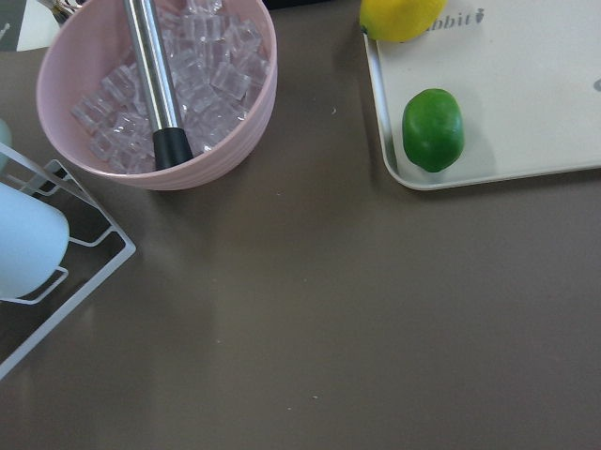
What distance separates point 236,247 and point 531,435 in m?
0.270

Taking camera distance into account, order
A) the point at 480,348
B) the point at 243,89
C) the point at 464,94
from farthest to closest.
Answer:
the point at 464,94 > the point at 243,89 > the point at 480,348

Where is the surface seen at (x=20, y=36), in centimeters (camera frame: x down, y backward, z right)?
(-22.6, -51.1, -33.1)

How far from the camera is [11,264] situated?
28.9cm

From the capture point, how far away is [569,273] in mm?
338

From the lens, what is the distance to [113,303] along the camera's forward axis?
39.1 centimetres

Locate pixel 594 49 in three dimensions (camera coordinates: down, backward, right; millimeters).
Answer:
(-161, -390, 264)

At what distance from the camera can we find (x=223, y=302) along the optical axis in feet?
1.231

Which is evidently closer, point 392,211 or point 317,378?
point 317,378

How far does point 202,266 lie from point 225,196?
69mm

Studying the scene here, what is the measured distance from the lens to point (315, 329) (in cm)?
35.6

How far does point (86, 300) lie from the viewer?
397mm

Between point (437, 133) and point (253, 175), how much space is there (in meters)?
0.167

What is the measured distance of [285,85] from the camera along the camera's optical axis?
0.432 metres

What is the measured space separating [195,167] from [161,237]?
0.377ft

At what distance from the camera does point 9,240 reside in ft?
0.927

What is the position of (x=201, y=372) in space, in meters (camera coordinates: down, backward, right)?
(0.120, -0.360, -0.082)

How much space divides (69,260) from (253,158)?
0.196m

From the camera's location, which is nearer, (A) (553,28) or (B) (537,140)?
(B) (537,140)

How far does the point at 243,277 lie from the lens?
37.9 centimetres

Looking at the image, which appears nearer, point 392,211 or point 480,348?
point 480,348

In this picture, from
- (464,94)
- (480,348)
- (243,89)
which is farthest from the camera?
(464,94)

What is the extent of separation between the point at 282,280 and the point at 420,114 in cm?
17.7
